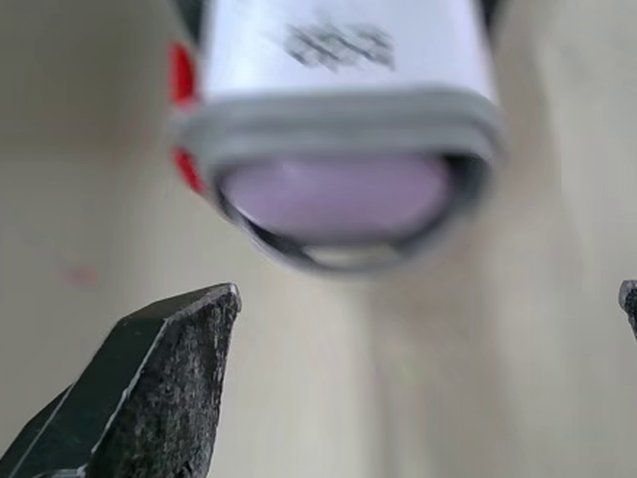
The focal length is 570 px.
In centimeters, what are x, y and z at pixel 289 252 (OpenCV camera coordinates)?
(-0.6, 0.3, 11.3)

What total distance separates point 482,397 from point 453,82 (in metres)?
0.081

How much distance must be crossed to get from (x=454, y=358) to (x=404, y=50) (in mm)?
79

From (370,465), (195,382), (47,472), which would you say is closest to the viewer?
(47,472)

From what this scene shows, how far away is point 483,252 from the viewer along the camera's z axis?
150 mm

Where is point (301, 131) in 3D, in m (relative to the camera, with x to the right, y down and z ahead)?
(-0.003, -0.017, 0.091)

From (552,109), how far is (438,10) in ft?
0.257

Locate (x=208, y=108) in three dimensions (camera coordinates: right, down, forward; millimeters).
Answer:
(-17, -21, 94)

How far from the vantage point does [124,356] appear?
70mm

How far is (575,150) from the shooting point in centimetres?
16.2

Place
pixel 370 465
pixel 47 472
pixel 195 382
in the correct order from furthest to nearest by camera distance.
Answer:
pixel 370 465 → pixel 195 382 → pixel 47 472

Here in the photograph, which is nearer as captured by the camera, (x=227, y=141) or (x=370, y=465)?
(x=227, y=141)

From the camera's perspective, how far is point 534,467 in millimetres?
131

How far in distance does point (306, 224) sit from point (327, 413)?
0.056m

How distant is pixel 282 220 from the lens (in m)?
0.101

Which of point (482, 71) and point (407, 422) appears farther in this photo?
point (407, 422)

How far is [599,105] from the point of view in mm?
167

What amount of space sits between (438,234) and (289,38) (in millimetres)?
45

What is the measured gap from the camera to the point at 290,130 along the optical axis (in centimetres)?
9.1

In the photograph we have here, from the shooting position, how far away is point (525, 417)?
0.136 m

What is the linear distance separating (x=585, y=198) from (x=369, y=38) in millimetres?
93

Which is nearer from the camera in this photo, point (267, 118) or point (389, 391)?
point (267, 118)

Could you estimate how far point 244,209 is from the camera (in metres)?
0.100
